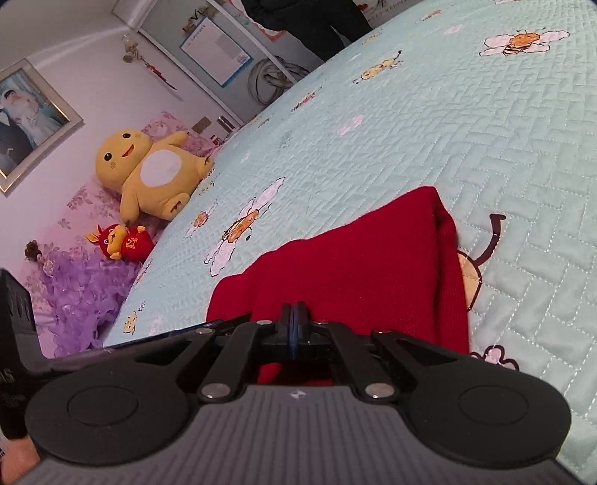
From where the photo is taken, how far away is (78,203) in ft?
3.540

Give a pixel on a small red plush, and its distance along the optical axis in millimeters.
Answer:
[123,243], 1056 millimeters

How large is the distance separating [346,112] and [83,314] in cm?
108.8

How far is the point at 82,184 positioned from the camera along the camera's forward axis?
1.200 meters

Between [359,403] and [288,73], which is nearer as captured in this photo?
[359,403]

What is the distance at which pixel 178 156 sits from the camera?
49.84 inches

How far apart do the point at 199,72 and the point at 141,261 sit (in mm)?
1977

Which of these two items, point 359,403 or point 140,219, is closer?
point 359,403

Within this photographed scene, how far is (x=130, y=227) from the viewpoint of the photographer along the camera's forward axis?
3.770 feet

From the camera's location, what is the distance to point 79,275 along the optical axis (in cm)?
91.5

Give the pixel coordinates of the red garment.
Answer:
(355, 261)

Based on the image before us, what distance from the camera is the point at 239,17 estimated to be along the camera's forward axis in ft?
5.528

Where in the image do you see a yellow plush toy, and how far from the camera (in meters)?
(149, 172), 1.175 meters

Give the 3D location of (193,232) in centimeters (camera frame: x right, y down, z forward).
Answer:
(-28.1, -2.8, 70.1)

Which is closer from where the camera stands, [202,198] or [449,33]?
[449,33]

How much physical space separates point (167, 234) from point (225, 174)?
1.166ft

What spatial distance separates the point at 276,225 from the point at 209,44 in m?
2.432

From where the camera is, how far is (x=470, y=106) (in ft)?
0.727

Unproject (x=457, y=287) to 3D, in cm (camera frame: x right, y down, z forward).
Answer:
(8.2, 2.3, 12.8)

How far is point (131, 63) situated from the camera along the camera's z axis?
1670 mm
